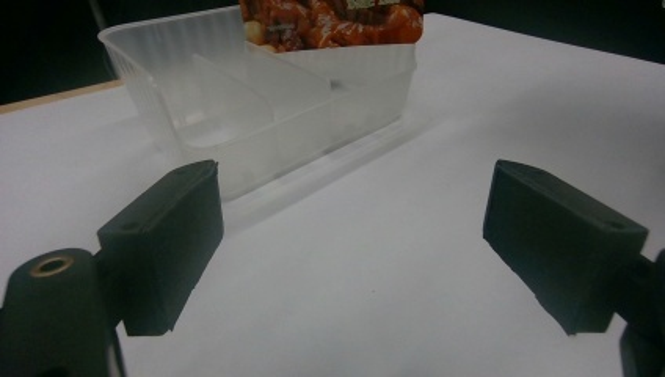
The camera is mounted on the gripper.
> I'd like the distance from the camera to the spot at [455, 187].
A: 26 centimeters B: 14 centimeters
A: 26 centimeters
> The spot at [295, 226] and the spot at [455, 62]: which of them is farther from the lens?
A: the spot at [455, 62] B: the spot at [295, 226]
A: the spot at [455, 62]
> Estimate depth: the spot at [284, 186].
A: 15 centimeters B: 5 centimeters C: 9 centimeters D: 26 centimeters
D: 26 centimeters
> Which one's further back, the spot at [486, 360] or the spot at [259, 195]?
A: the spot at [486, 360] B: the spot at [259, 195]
B: the spot at [259, 195]
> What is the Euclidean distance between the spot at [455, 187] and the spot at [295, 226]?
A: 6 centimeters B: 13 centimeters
B: 13 centimeters
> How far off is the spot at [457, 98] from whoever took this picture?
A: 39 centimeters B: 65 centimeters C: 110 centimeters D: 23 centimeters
A: 39 centimeters
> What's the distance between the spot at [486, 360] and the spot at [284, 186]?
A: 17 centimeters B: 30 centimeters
A: 17 centimeters
